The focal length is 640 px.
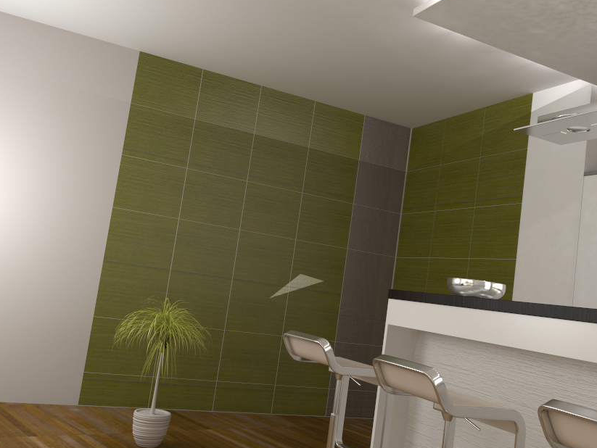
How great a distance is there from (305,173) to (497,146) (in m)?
1.66

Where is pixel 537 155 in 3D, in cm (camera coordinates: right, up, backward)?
(173, 50, -461)

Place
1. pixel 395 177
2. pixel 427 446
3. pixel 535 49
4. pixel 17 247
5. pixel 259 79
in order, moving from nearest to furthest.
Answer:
1. pixel 427 446
2. pixel 535 49
3. pixel 17 247
4. pixel 259 79
5. pixel 395 177

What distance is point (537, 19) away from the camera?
3.43 metres

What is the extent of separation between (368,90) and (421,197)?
1177mm

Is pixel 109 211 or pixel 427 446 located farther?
pixel 109 211

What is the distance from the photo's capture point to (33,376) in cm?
470

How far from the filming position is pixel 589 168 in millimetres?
4227

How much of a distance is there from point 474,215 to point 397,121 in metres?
1.34

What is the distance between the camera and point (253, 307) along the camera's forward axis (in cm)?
543

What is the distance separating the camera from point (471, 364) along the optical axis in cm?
321

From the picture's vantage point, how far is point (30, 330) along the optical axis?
15.4 ft

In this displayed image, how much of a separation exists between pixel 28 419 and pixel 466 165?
148 inches

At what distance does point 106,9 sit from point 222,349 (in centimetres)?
273

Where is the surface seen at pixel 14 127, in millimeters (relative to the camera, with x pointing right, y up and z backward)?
(-2049, 700, -4710)

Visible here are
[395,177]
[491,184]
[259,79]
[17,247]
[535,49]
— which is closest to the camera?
[535,49]

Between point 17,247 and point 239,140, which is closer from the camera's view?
point 17,247

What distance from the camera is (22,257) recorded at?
4.70 metres

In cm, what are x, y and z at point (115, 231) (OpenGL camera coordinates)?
(-140, -6, -498)

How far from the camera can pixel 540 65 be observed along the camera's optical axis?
4.23m

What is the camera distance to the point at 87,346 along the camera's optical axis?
4.86 metres

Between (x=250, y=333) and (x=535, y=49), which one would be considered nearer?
(x=535, y=49)

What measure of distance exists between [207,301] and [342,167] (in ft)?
5.65
